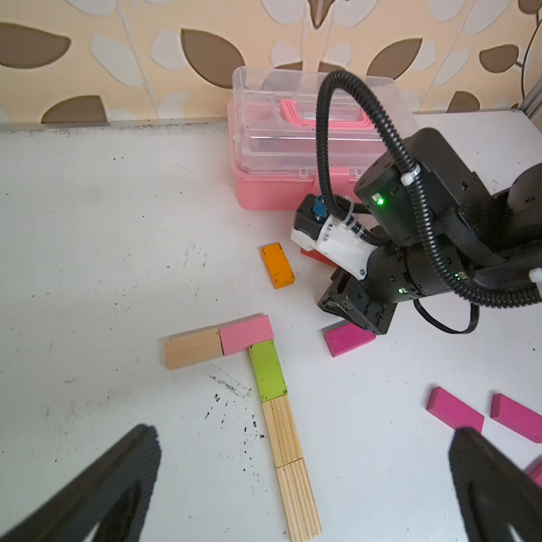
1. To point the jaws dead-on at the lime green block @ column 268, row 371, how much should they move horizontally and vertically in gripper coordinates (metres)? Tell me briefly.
It's 0.043 m left and 0.158 m down.
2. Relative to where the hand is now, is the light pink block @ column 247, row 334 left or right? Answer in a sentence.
For alignment with the light pink block @ column 247, row 334, the direction of travel is left.
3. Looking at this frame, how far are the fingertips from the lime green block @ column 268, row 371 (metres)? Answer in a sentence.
The separation between the fingertips and the lime green block @ column 268, row 371 measures 0.251 m.
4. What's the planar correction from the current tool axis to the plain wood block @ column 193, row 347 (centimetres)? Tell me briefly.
Shift 12.5 cm left and 13.6 cm down.
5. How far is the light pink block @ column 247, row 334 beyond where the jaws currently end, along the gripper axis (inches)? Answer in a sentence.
Only counting the approach direction, the light pink block @ column 247, row 334 is forward of the fingertip plane by 8.7 in.
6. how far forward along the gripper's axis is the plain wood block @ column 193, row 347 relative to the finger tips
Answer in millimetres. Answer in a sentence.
Ignoring sideways offset, the plain wood block @ column 193, row 347 is ahead of the fingertips along the approach axis by 201 mm.
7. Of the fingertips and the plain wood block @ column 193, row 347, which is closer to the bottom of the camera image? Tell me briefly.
The fingertips are nearer the bottom of the camera image than the plain wood block @ column 193, row 347.
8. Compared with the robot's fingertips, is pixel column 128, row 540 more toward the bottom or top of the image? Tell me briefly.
Pixel column 128, row 540 is closer to the bottom edge than the robot's fingertips.
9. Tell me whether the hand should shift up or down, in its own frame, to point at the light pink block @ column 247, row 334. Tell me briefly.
Go down.
